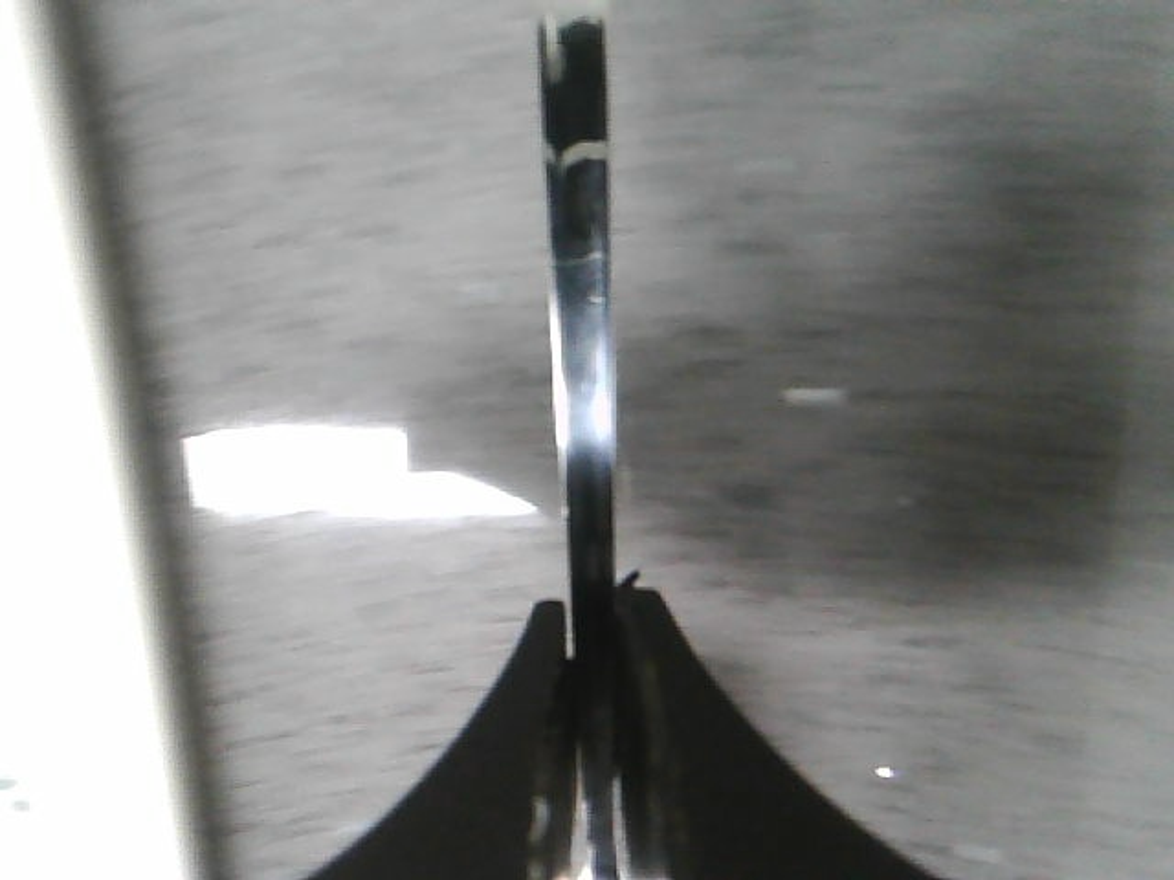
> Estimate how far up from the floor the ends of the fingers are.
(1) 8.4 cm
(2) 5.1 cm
(2) 5.1 cm
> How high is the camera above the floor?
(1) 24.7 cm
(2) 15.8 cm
(2) 15.8 cm
